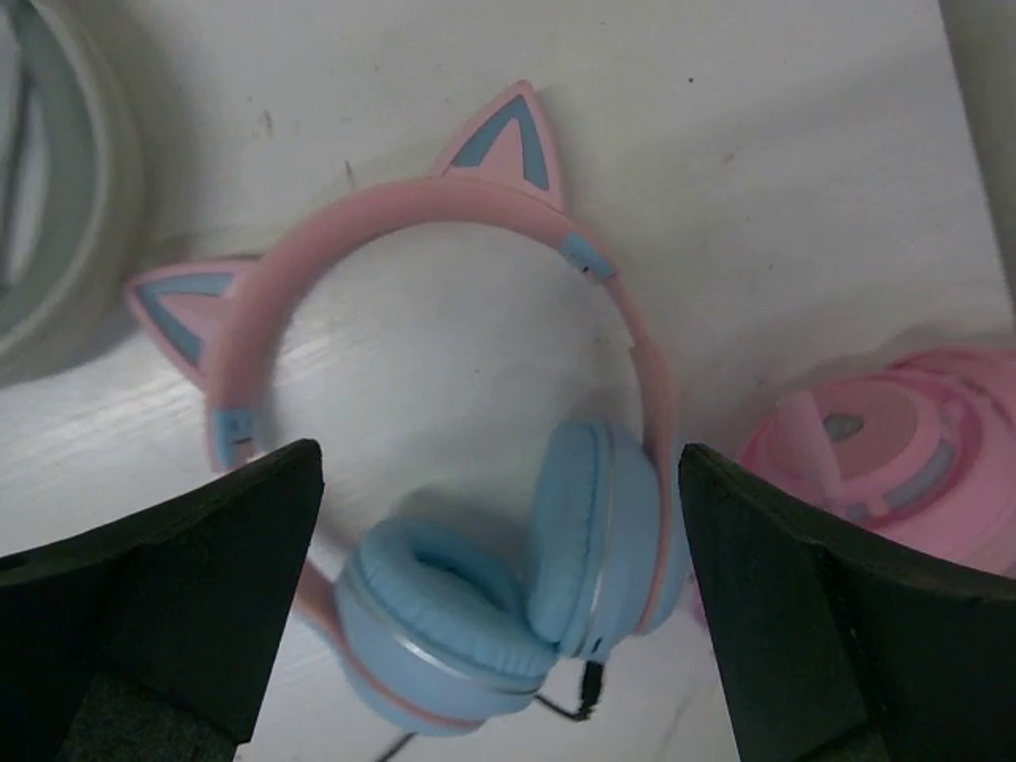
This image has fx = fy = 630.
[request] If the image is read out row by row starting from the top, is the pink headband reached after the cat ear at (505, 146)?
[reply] yes
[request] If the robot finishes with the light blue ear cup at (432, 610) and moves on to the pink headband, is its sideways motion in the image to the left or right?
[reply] left
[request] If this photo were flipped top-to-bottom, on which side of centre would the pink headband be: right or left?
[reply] left
